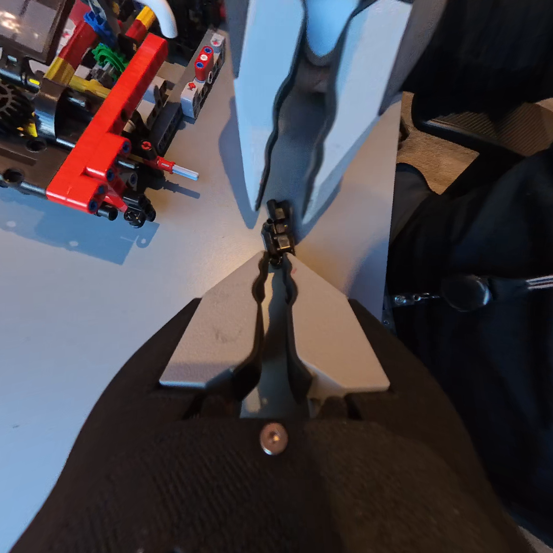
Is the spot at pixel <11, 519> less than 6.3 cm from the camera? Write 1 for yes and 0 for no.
0
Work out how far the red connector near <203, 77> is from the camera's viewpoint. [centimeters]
Roughly 16.4 cm
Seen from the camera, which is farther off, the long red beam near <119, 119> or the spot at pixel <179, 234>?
The spot at pixel <179, 234>
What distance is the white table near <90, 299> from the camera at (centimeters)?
Roughly 12.8 cm
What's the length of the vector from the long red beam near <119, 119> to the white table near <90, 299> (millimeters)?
Roughly 93 mm
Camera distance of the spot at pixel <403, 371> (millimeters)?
Roughly 68 mm
